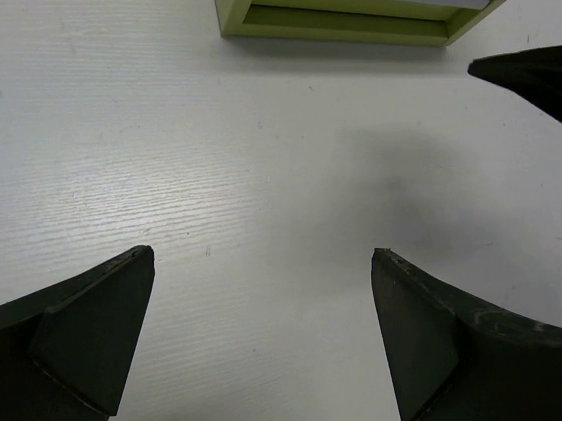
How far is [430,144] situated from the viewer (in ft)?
1.385

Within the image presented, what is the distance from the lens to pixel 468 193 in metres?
0.426

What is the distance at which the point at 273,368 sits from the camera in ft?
1.017

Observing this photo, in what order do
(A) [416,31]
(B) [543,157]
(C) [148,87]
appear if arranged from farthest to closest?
1. (B) [543,157]
2. (A) [416,31]
3. (C) [148,87]

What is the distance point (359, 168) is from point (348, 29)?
140 millimetres

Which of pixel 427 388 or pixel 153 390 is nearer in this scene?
pixel 427 388

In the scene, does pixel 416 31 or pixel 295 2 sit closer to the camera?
pixel 295 2

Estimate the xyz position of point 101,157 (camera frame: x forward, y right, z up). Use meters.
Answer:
(0.297, -0.138, 0.041)

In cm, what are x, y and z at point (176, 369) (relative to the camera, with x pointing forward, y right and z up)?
(28.4, -7.6, -11.6)

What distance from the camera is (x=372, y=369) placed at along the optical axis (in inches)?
13.40

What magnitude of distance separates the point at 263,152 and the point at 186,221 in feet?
0.304

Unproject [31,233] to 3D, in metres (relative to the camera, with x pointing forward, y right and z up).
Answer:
(0.269, -0.174, -0.016)

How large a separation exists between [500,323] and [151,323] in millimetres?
257

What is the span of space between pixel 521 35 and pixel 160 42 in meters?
0.474

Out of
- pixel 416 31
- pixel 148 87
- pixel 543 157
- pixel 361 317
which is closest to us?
pixel 148 87

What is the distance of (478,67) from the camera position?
24.3 cm

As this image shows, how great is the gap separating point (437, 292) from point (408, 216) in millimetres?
305

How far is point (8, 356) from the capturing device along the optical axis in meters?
0.069

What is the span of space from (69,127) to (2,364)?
0.267 meters

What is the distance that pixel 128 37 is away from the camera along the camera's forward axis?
32.6 centimetres

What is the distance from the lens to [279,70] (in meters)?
0.373

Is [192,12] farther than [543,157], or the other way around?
[543,157]

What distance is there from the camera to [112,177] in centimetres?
29.7
